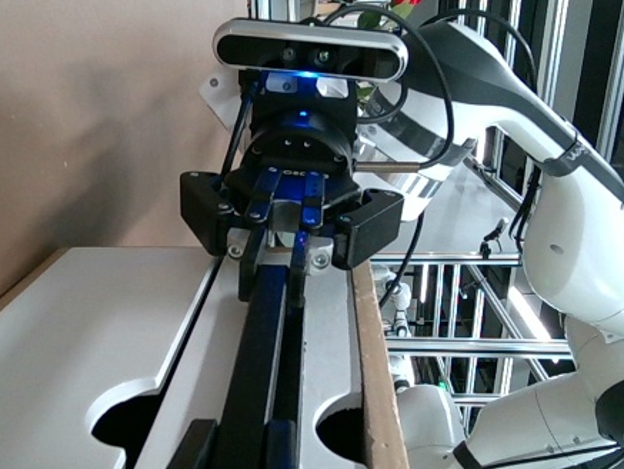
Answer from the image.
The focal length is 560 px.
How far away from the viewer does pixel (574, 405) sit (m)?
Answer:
I'd estimate 0.65 m.
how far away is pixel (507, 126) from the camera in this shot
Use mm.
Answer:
It's 488 mm away.
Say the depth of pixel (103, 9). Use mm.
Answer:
Somewhere near 441 mm.
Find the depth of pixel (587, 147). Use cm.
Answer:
Looks like 51 cm.
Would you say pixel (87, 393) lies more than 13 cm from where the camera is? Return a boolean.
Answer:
True
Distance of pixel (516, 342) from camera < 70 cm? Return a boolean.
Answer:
False
